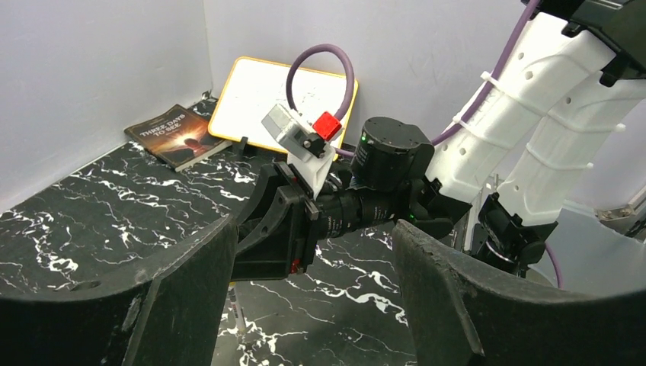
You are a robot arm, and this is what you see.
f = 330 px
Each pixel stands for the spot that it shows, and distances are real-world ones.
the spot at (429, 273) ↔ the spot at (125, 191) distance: 63.8 cm
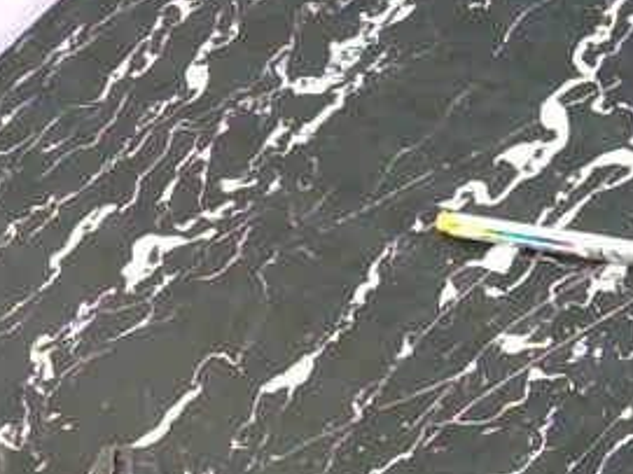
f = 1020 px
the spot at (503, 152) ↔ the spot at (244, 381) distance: 17.0 cm
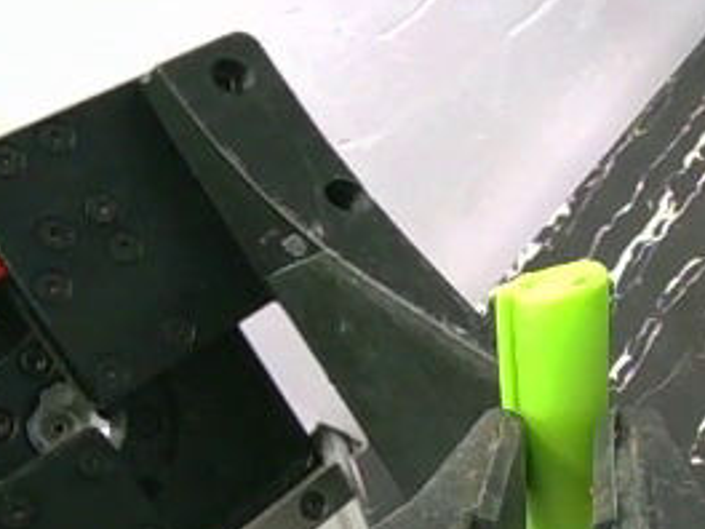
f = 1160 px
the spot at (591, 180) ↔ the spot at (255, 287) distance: 53.2 cm
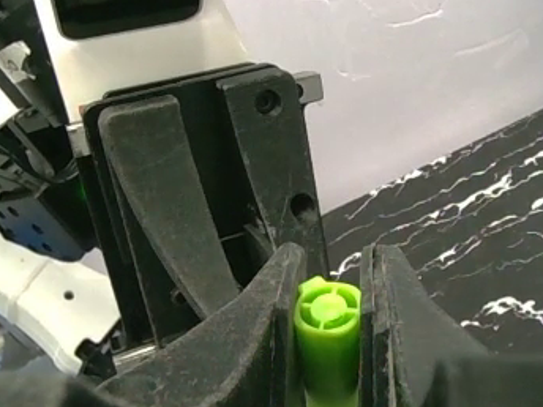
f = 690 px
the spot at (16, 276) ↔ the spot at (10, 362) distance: 40.2 cm
